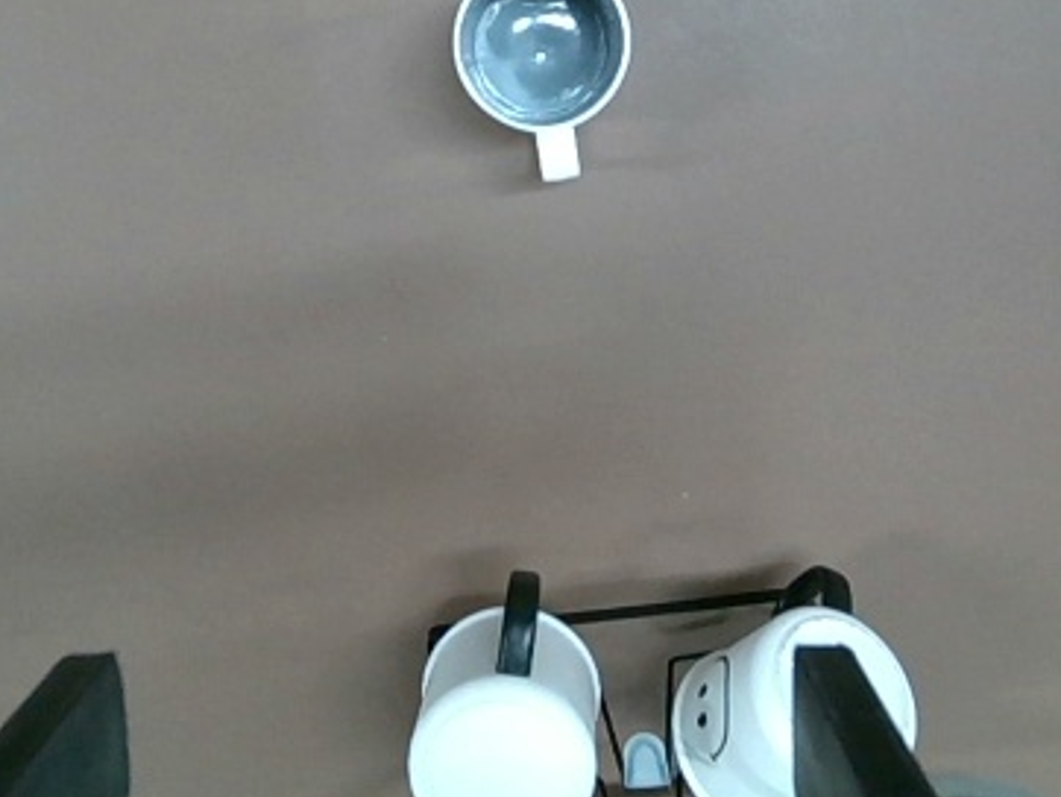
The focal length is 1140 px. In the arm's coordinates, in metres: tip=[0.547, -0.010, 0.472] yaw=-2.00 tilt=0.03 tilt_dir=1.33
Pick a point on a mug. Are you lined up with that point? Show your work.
Mug: pixel (734, 707)
Where the gripper would land: (532, 260)
Offset right in the image ≈ 0.097 m
Offset up in the image ≈ -0.204 m
Image right, in the arm's axes = (cos(yaw), sin(yaw)) = (cos(-2.00), sin(-2.00)) = (-0.416, -0.909)
Image up, in the arm's axes = (-sin(yaw), cos(yaw)) = (0.909, -0.416)
Move = offset right * image right + offset up * image up = 0.097 * (-0.416, -0.909) + (-0.204) * (0.909, -0.416) = (-0.226, -0.003) m
Goal = tip + move = (0.547, -0.010) + (-0.226, -0.003) = (0.321, -0.013) m
Length of the move = sqrt((-0.226)^2 + (-0.003)^2) = 0.226 m
Lined up (within 0.02 m)? 0.226 >= 0.02, so no
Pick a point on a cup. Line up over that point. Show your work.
Cup: pixel (505, 751)
Where the gripper would land: (532, 260)
Offset right in the image ≈ -0.013 m
Offset up in the image ≈ -0.213 m
Image right, in the arm's axes = (cos(yaw), sin(yaw)) = (cos(-2.00), sin(-2.00)) = (-0.416, -0.909)
Image up, in the arm's axes = (-sin(yaw), cos(yaw)) = (0.909, -0.416)
Move = offset right * image right + offset up * image up = -0.013 * (-0.416, -0.909) + (-0.213) * (0.909, -0.416) = (-0.188, 0.100) m
Goal = tip + move = (0.547, -0.010) + (-0.188, 0.100) = (0.359, 0.090) m
Length of the move = sqrt((-0.188)^2 + 0.100^2) = 0.213 m
Lined up before the move (within 0.02 m)? 0.213 >= 0.02, so no
